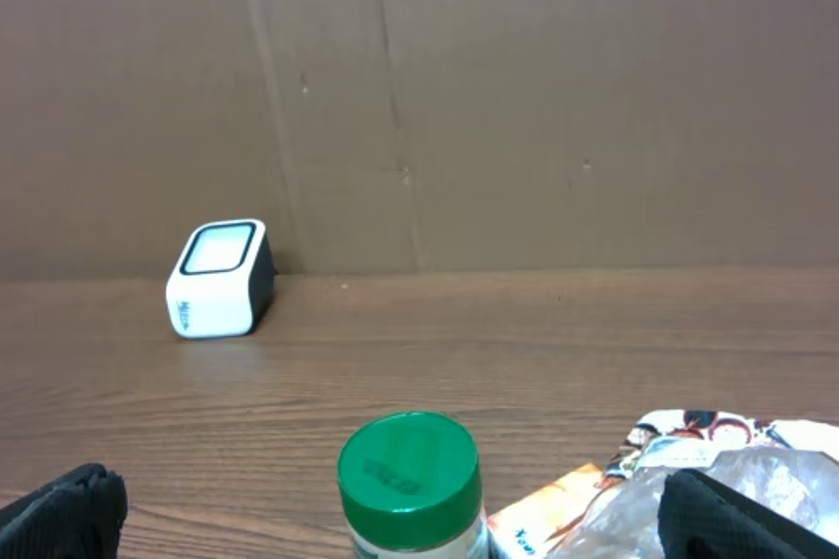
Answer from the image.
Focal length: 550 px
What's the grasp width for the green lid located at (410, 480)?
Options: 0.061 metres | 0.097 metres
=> 0.061 metres
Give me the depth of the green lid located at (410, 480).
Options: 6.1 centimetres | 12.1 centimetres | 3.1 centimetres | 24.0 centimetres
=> 24.0 centimetres
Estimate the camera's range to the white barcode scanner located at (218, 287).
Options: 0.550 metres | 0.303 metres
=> 0.550 metres
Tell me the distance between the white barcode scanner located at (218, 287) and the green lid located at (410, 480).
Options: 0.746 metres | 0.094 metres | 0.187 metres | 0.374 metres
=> 0.374 metres
